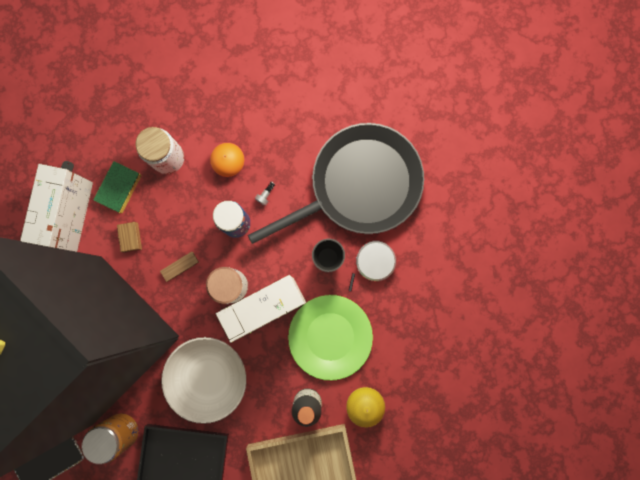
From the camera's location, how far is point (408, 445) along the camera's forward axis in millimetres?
1460

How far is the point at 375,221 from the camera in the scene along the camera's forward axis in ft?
4.91

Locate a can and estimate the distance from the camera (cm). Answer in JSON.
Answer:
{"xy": [375, 261], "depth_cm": 145.8}

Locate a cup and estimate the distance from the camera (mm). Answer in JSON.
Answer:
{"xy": [328, 255], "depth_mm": 1490}

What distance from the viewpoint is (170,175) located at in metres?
1.51

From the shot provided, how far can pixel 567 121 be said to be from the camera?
59.80 inches

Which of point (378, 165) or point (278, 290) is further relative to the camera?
point (378, 165)

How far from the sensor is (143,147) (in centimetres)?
137.1

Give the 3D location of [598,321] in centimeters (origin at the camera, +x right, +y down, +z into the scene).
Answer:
(60.6, 17.7, 148.2)

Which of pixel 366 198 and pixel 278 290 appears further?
pixel 366 198

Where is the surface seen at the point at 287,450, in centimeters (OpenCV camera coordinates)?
(-6.9, 45.0, 145.6)

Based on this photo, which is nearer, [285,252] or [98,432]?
[98,432]

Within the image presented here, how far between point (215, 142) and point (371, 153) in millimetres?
347

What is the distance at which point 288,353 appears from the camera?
4.843 feet

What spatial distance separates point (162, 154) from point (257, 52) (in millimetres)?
346

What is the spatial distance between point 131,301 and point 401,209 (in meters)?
0.60

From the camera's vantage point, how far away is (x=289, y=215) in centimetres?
144.6

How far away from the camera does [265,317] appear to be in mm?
1274

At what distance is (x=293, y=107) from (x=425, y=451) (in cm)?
80.4
